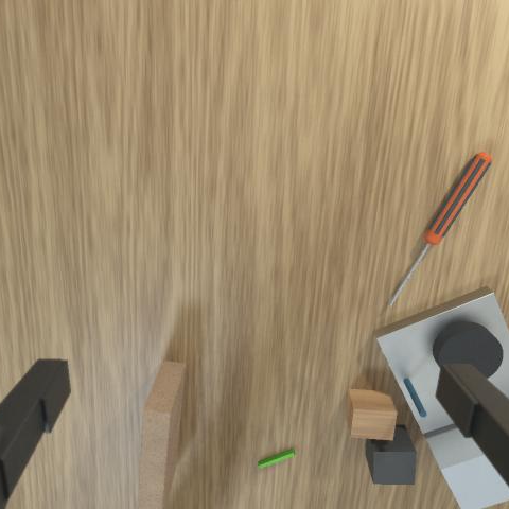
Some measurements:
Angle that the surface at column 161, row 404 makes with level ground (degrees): 90°
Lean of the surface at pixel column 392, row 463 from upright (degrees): 90°
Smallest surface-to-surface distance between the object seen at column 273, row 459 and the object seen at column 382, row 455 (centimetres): 6.9cm
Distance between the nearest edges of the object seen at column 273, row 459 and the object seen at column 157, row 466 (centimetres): 8.3cm
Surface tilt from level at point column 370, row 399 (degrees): 90°
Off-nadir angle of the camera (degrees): 18°
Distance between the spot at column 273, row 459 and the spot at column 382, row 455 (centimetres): 10.8cm
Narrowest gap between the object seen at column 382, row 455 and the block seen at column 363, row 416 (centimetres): 0.7cm
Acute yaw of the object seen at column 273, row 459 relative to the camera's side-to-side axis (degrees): 28°
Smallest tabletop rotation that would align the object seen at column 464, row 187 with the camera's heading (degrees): 21°
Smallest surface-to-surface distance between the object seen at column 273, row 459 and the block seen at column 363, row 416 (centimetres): 6.4cm
